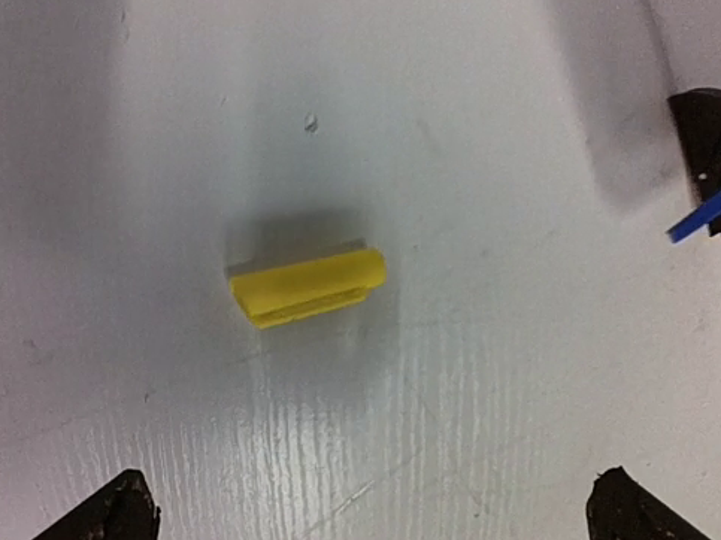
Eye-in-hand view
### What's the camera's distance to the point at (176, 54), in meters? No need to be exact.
Close to 0.13 meters.

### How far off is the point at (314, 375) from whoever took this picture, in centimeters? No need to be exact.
It's about 15 centimeters away.

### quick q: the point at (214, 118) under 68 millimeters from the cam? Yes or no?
No

